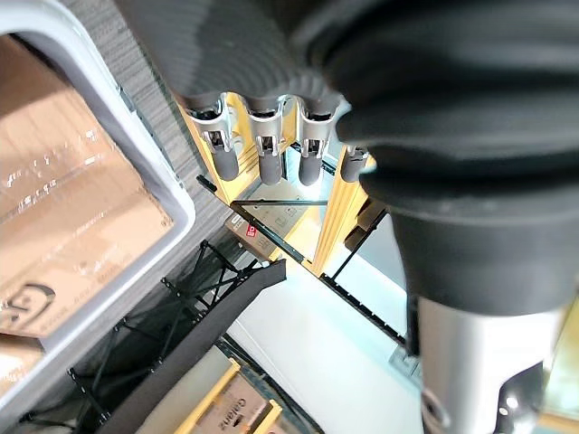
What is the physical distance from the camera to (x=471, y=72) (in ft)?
0.146

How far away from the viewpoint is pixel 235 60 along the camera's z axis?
7.1 centimetres

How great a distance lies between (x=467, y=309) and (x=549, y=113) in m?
0.039

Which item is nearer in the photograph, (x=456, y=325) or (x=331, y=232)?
(x=456, y=325)

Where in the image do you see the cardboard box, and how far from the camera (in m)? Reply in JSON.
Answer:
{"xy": [62, 181], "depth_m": 0.281}

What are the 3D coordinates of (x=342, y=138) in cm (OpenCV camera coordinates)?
(1.2, -2.2, 6.9)

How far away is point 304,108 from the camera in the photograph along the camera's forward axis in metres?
0.109

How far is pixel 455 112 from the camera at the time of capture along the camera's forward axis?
4.6 centimetres

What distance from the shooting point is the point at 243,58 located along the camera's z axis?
0.070 metres

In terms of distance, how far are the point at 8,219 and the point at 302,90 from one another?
341 millimetres

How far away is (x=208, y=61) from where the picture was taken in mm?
73

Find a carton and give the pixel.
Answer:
(239, 411)

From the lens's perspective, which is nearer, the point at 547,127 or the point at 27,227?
the point at 547,127

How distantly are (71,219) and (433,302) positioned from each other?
0.398 meters

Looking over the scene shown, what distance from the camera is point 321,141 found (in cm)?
13.6

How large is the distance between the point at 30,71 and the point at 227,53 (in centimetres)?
25.7

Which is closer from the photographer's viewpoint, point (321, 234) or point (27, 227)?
point (27, 227)

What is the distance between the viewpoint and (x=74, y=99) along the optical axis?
24.0 centimetres

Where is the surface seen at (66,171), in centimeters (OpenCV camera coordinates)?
(-23.7, -5.6, 27.6)
